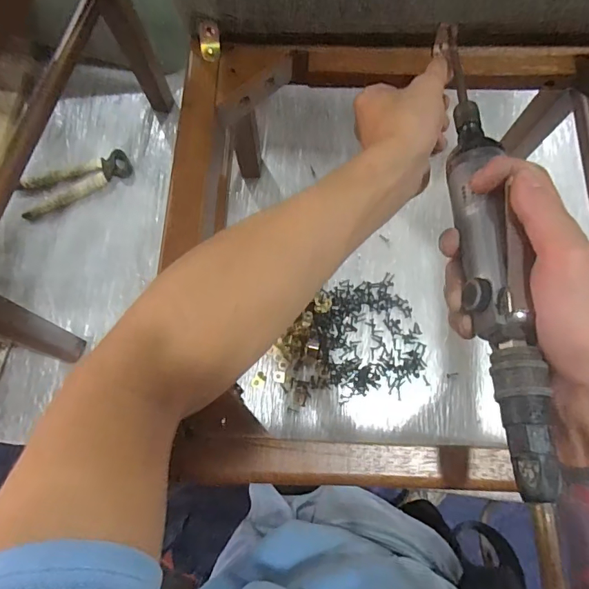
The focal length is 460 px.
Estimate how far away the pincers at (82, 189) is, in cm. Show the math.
Endpoints: (23, 212), (131, 175)
Physical size: about 19.9 cm
Size in the image = sqrt((131 - 23)^2 + (212 - 175)^2) = 114 px
Depth = focal length * physical size / size in the image = 460 * 19.9 / 114 = 80.3 cm
